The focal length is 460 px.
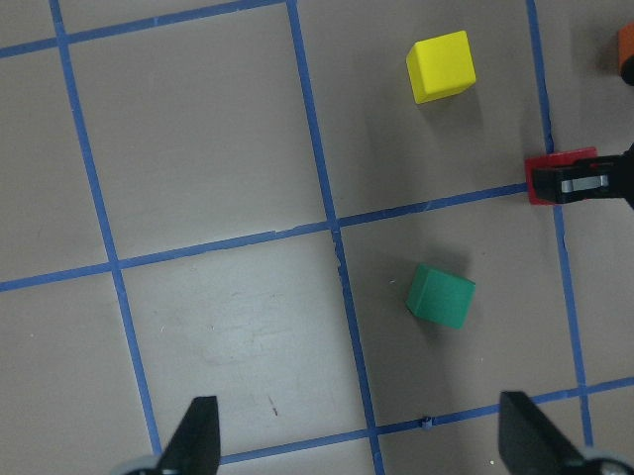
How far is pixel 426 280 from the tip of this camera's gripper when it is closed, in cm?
30.3

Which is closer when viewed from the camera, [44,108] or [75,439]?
[44,108]

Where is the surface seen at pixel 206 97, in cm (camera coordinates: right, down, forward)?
(-11.7, -14.8, 47.7)

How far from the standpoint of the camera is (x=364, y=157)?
486 mm

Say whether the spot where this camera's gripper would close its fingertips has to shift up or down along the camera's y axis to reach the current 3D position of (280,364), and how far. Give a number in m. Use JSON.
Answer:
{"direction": "down", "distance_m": 0.080}

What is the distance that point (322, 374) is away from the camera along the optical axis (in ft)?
1.664

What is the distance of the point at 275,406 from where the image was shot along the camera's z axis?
510mm

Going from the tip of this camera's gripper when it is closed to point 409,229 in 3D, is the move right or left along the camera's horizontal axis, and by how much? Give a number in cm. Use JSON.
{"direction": "right", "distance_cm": 8.4}

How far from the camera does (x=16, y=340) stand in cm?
49.8

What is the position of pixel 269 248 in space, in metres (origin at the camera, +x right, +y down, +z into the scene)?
(-0.053, 0.010, 0.493)

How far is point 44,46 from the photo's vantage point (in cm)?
47.0

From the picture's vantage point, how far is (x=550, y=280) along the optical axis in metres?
0.501

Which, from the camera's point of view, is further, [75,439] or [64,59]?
[75,439]

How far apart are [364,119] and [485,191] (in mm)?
151

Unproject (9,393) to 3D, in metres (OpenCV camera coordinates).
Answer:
(-0.342, 0.170, 0.504)

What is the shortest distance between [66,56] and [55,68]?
0.017 m

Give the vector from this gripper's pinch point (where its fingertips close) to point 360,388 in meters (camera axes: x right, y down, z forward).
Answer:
(0.032, 0.108, 0.349)

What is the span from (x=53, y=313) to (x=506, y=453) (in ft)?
1.626

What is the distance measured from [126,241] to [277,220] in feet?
0.536

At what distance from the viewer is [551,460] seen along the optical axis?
0.111 m

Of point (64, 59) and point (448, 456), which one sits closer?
point (64, 59)

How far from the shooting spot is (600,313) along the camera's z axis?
19.90 inches

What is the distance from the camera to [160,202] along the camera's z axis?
0.487 meters

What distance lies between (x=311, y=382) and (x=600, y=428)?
33.2cm

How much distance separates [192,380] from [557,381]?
15.94 inches
